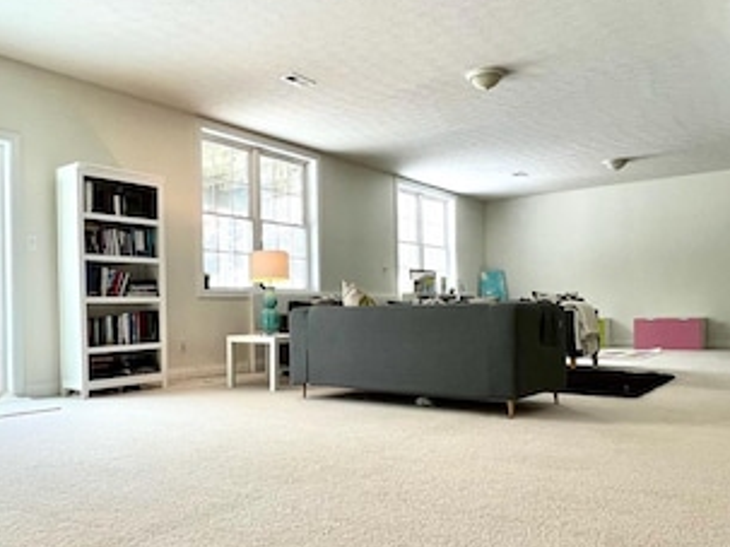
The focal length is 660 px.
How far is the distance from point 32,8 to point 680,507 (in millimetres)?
4351

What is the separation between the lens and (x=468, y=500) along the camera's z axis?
7.14ft

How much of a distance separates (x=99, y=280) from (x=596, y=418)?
3822mm

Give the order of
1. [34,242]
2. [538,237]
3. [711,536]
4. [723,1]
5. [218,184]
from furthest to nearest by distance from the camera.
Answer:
[538,237]
[218,184]
[34,242]
[723,1]
[711,536]

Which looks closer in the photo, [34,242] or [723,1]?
[723,1]

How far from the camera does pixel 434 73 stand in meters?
5.45

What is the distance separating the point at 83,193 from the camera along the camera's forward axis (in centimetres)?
509

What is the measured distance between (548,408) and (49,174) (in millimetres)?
4104

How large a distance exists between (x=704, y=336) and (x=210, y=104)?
745cm

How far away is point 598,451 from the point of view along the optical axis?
2870 mm

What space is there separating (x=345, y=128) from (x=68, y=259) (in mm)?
3108

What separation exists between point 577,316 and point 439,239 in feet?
14.3

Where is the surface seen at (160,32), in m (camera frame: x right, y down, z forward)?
(-1.38, -1.59, 4.49)

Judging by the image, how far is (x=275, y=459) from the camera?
2.82 meters

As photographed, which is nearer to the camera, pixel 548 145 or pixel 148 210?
pixel 148 210

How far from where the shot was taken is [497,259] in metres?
11.3

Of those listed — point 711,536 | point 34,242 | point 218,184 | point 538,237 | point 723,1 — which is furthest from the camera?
point 538,237

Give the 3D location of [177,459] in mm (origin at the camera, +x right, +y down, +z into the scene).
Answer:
(-829, 822, 2841)

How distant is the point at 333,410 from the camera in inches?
165

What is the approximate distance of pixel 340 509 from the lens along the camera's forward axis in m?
2.09

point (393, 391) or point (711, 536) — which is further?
point (393, 391)

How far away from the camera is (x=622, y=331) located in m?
10.3

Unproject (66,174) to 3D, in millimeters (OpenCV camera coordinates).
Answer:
(-2322, -748, 5113)
